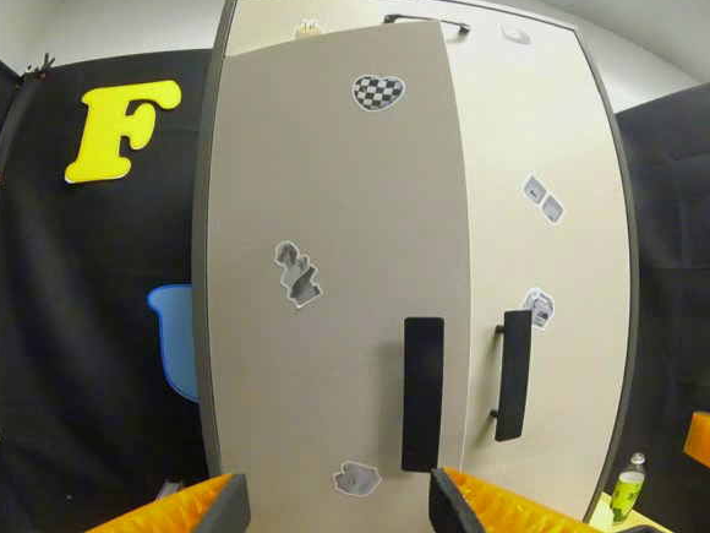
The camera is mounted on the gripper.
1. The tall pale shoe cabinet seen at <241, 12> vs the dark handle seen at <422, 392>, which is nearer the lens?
dark handle
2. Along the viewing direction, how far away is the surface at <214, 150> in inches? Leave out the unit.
14.2
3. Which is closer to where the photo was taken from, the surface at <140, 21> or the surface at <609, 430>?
surface at <609, 430>
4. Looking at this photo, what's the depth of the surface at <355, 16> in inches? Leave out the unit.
17.8
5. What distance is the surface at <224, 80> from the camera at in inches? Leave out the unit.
14.6
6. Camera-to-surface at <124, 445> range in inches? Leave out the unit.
29.6
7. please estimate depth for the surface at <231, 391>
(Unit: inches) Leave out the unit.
13.1
